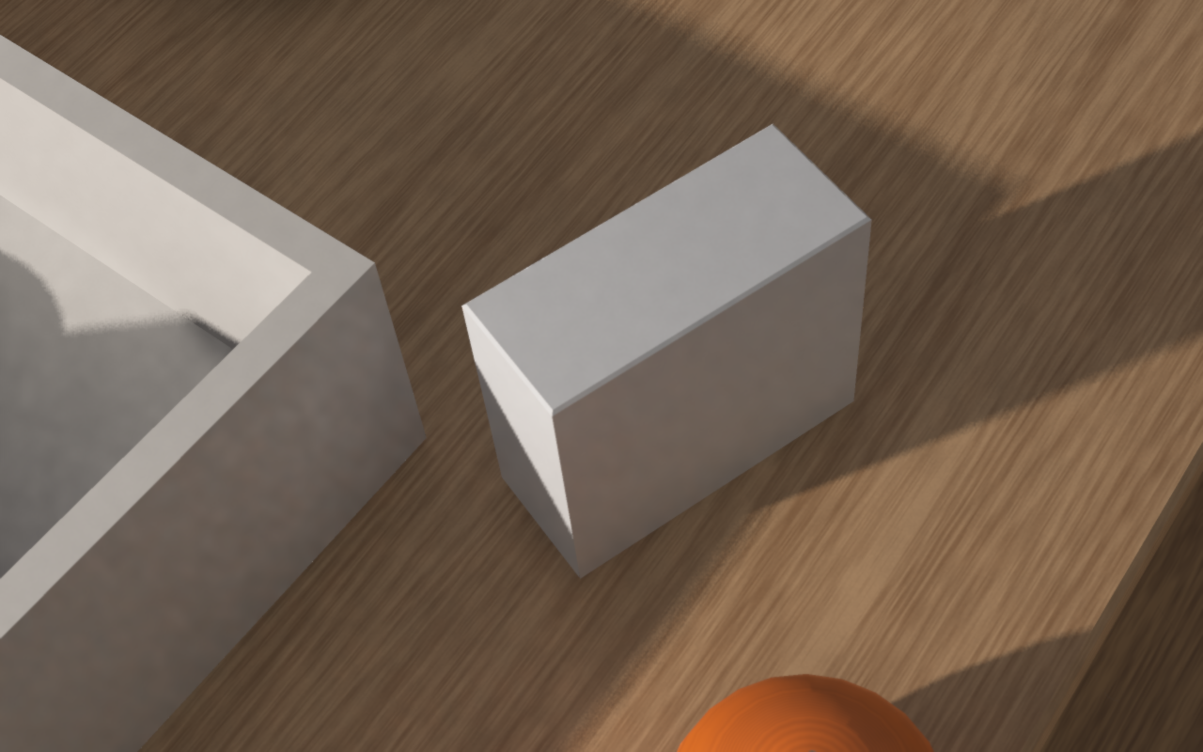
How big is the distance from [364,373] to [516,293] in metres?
0.050

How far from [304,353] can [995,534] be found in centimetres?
17.2

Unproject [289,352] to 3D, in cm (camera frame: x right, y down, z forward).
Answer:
(-6.7, -0.5, 37.3)

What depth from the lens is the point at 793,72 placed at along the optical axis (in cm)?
50.7

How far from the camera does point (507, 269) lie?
475 mm

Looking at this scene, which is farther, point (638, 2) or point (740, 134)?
point (638, 2)

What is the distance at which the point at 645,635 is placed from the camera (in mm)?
412

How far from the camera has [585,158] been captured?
495 mm

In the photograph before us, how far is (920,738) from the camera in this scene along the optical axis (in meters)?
0.348

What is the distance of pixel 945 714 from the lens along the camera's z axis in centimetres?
39.6

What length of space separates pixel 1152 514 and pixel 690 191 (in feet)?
0.461

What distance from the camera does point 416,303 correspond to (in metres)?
0.470

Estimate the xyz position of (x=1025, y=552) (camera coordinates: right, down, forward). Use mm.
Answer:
(102, 43, 417)

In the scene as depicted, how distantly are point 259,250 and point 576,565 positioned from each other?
0.347 feet

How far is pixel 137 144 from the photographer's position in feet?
1.337

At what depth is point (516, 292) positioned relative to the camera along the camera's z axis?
0.375 m

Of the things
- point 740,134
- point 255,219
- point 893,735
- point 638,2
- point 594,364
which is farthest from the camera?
point 638,2

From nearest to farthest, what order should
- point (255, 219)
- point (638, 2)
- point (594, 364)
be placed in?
point (594, 364), point (255, 219), point (638, 2)

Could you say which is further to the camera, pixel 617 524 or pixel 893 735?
pixel 617 524

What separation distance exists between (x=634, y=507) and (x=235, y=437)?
0.097 meters

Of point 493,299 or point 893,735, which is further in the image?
point 493,299

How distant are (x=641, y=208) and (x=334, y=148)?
0.489 ft

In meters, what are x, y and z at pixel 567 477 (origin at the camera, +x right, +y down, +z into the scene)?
(-0.008, 0.022, 0.380)
